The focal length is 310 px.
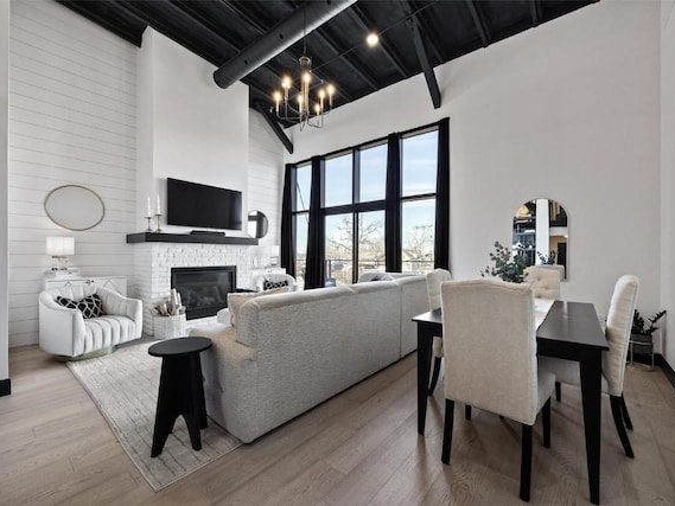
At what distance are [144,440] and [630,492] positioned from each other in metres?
2.65

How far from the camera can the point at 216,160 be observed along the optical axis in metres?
5.38

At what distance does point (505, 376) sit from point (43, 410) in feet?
10.3

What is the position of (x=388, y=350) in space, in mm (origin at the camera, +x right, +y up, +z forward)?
(503, -954, 3024)

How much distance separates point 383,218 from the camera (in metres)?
6.01

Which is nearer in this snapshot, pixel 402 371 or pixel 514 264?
pixel 514 264

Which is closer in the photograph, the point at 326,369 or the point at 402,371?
the point at 326,369

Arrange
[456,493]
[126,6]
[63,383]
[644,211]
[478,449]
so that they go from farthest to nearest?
[126,6] > [644,211] > [63,383] > [478,449] > [456,493]

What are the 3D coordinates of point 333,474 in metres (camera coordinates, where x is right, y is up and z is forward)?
(-0.02, -1.16, 1.61)

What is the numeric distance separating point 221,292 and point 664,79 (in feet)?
21.0

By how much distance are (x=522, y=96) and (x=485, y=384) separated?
14.4 ft

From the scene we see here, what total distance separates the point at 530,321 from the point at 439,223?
3.79m

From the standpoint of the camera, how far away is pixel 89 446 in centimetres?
186

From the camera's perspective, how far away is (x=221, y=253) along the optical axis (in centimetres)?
537

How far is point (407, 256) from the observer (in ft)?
18.5

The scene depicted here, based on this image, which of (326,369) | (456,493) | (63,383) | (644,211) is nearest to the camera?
(456,493)

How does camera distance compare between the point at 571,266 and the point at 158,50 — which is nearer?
the point at 571,266

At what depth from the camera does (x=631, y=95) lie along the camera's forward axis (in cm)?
355

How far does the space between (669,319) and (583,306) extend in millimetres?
1398

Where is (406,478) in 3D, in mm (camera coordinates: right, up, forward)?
(356, -1160, 1586)

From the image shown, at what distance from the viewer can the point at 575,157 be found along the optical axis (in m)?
3.90

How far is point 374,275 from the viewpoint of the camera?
442 cm

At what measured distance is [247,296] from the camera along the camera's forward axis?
2096mm
